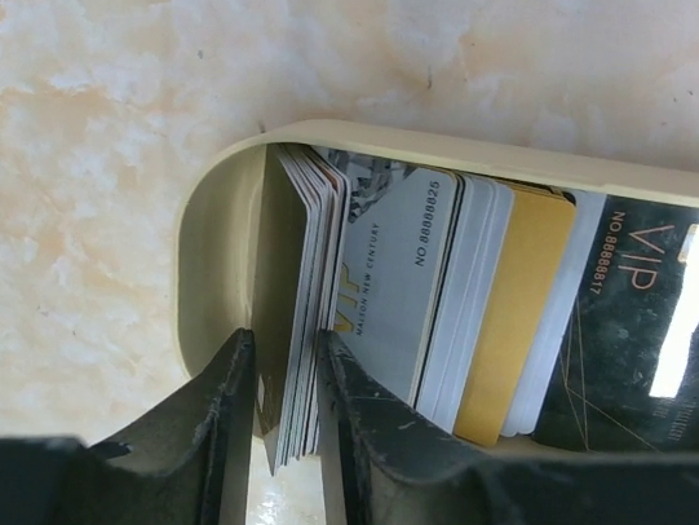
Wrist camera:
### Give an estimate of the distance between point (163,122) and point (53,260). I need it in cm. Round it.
The distance is about 8 cm.

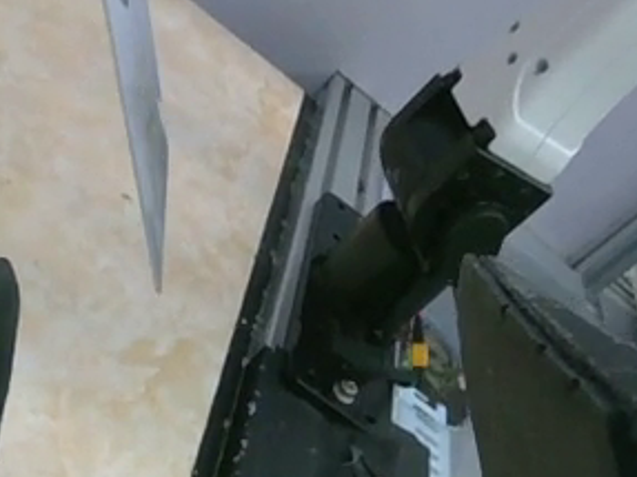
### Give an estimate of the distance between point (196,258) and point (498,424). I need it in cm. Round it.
The distance is about 41 cm.

